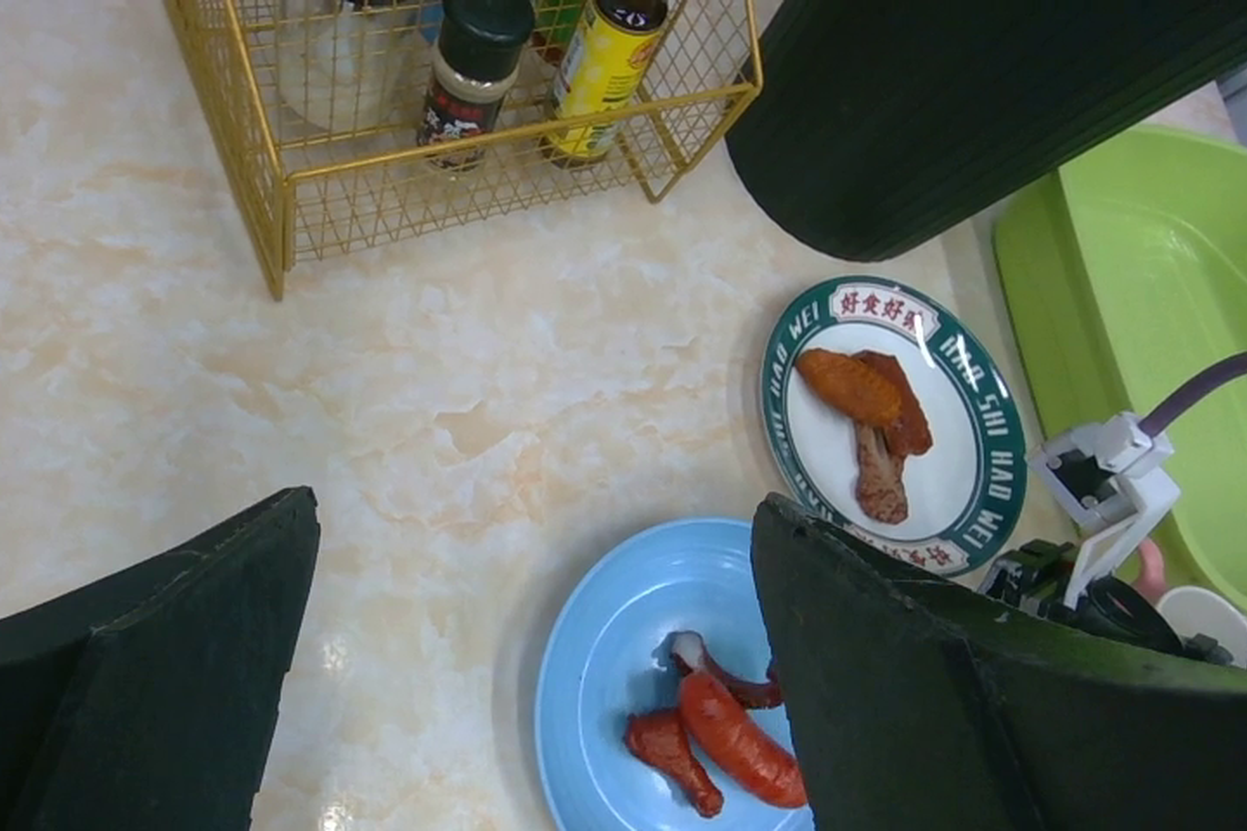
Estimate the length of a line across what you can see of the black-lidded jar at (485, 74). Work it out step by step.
Actual span ≈ 3.7 cm
Endpoints: (434, 64), (514, 81)
Span in pixels = √((514 − 434)² + (81 − 64)²) = 82 px
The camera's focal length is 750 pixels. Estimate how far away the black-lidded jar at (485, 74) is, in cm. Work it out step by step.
Distance = focal length × actual span / span in pixels = 750 × 3.7 / 82 = 33.8 cm
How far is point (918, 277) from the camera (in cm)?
54.6
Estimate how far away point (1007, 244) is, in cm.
55.2
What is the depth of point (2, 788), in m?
0.063
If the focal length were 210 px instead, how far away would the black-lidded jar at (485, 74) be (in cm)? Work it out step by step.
Distance = focal length × actual span / span in pixels = 210 × 3.7 / 82 = 9.5 cm
